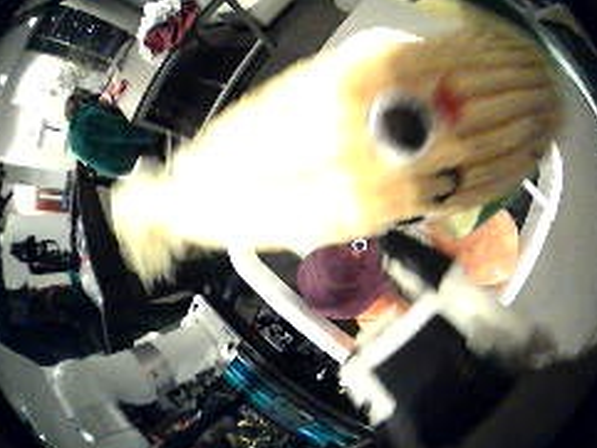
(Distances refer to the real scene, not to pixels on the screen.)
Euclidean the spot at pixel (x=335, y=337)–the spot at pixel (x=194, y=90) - 208.2 centimeters
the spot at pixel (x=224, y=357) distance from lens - 31.4 centimeters
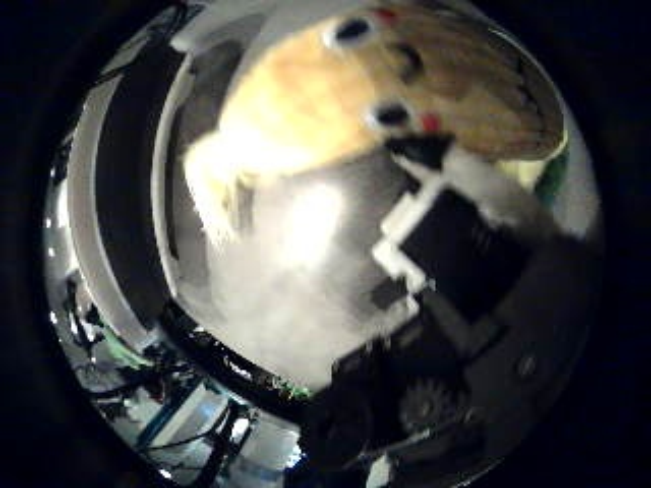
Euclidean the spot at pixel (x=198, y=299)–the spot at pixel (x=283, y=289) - 16.9 centimeters
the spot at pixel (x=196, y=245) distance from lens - 13.4 centimeters
